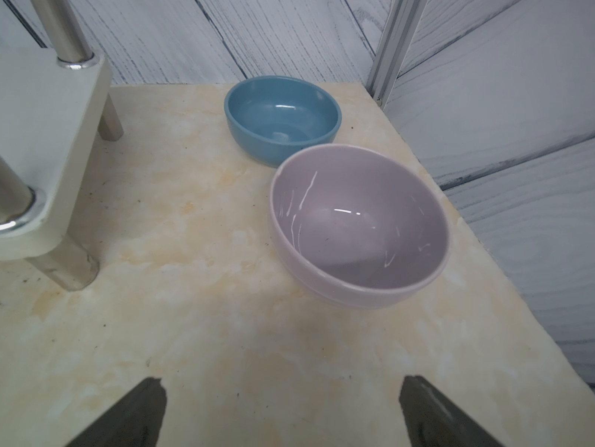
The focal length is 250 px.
Query: Which sits further from the lens, the point at 465,133 or the point at 54,149? Tell me briefly.
Result: Farther: the point at 465,133
Query: At what distance from the camera does the point at 188,358 appear? Answer in centimeters. No need to be exact. Tell me briefly.
Result: It's about 15 centimetres away.
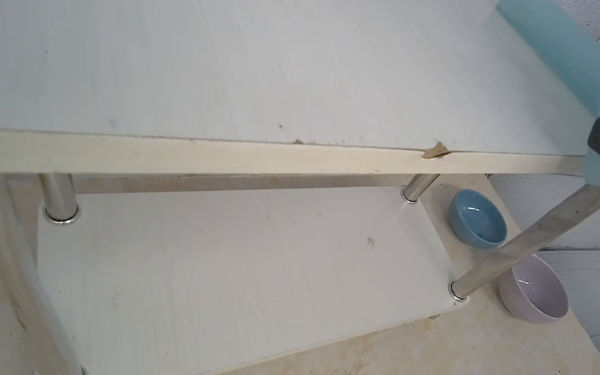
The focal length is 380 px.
Query: Which sits further from the lens, the point at 41,141 or the point at 367,75? Tell me briefly.
Result: Farther: the point at 367,75
Query: At what distance from the camera does the point at 322,349 appear? Answer in centimeters. No need to be exact. Tell me briefly.
Result: It's about 46 centimetres away.
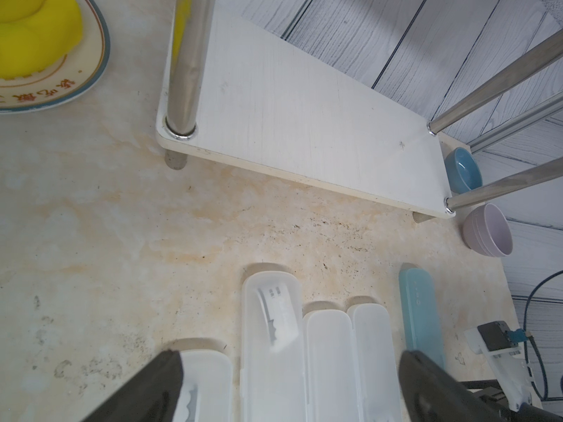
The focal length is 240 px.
Query: Which sits further from the lens, the point at 56,91 or the point at 467,368? Tell me briefly.
Result: Farther: the point at 467,368
Query: At what distance from the camera does the point at 118,393 appear? Answer in centimeters. No need to be exact. Tell me briefly.
Result: It's about 7 centimetres away.
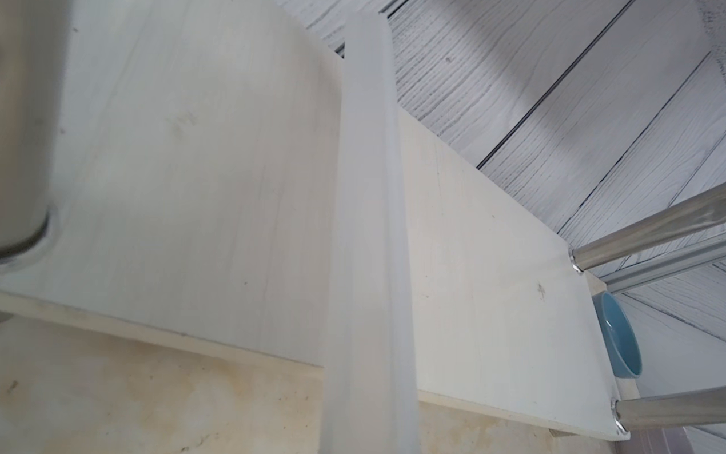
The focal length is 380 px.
Query: Which sits further from the lens, the point at 67,273 or the point at 665,438? Tell me briefly.
Result: Farther: the point at 665,438
Query: At what distance from the camera does the point at 247,387 appear? Answer in centimeters. No need to be exact. Tell me briefly.
Result: It's about 20 centimetres away.
